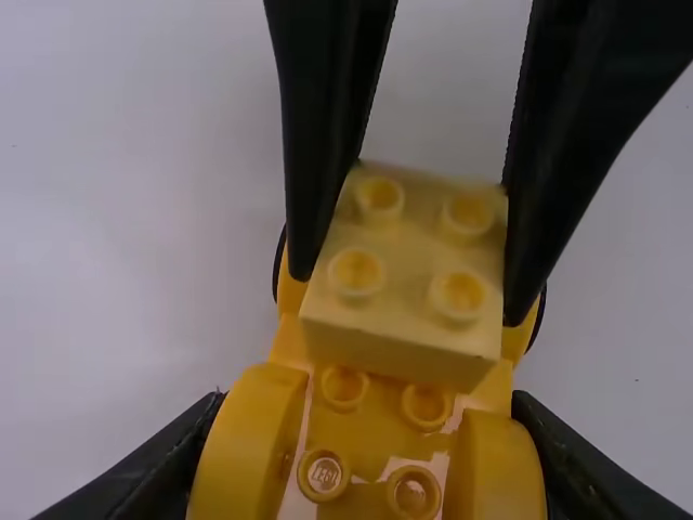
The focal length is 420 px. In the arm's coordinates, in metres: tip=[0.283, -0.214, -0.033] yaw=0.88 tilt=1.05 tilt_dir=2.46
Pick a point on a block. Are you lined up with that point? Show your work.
Block: at (407, 255)
Going straight down, the gripper lands at: (358, 417)
Gap right in the picture ≈ 0.010 m
Gap up in the picture ≈ 0.020 m
Picture right, in the arm's axes = (cos(yaw), sin(yaw)) = (cos(0.88), sin(0.88)) = (0.637, 0.771)
Picture up, in the arm's axes = (-sin(yaw), cos(yaw)) = (-0.771, 0.637)
Move = gap right × picture right + gap up × picture up = 0.010 × (0.637, 0.771) + 0.020 × (-0.771, 0.637) = (-0.009, 0.020) m
New position = tip + move = (0.283, -0.214) + (-0.009, 0.020) = (0.274, -0.194) m
Distance to move = √((-0.009)² + 0.020²) = 0.022 m
Lined up (within 0.02 m)? 0.022 ≥ 0.02, so no
